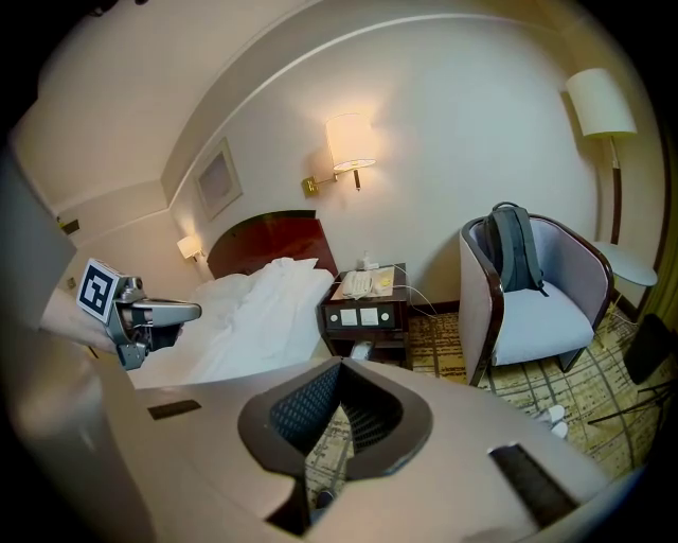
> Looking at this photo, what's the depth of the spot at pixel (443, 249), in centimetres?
96.0 centimetres
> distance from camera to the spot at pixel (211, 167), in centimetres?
123.7 centimetres
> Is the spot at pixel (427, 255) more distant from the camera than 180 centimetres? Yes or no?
no
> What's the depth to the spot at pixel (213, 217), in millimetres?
1547 millimetres
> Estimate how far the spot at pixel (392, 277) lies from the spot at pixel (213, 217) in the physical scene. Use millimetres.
2027 millimetres
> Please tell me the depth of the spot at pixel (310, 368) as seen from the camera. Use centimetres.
8.7 centimetres
